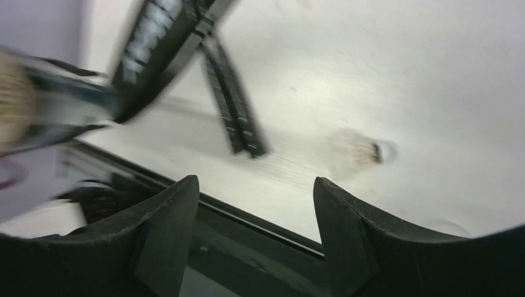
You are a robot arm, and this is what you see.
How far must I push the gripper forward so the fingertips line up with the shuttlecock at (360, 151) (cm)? 15.9
